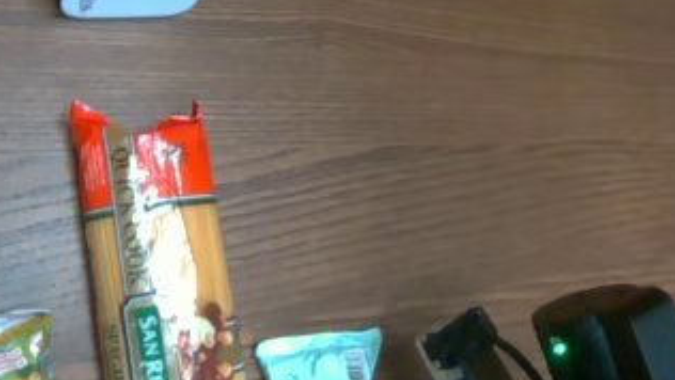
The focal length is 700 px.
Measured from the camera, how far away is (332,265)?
1.652 ft

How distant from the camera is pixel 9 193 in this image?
15.94 inches

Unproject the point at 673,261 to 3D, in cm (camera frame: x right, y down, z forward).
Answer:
(33.5, 7.1, 69.5)

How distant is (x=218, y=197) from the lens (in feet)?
1.540

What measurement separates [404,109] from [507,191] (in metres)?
0.119

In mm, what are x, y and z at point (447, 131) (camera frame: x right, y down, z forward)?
(92, -50, 580)

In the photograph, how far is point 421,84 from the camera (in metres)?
0.576

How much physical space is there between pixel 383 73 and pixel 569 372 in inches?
11.18

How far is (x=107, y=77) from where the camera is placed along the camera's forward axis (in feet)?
1.461

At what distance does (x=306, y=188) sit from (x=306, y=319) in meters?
0.092

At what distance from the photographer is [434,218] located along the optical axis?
55.7 cm

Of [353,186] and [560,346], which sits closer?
[560,346]

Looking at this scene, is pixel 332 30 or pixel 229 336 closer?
pixel 229 336

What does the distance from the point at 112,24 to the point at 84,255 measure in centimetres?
15.2

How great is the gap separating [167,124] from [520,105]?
1.125ft

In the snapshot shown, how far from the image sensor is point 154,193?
407 mm

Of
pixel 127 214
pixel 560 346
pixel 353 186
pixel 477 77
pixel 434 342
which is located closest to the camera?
pixel 560 346

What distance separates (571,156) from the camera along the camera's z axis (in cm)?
64.9

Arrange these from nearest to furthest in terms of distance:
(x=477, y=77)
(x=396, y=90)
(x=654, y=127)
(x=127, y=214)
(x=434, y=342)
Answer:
(x=127, y=214) → (x=434, y=342) → (x=396, y=90) → (x=477, y=77) → (x=654, y=127)

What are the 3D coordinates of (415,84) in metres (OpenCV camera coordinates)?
(0.064, -0.088, 0.572)

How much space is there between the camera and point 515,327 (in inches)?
22.75

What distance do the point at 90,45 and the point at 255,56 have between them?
0.381 feet

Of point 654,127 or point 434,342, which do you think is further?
point 654,127
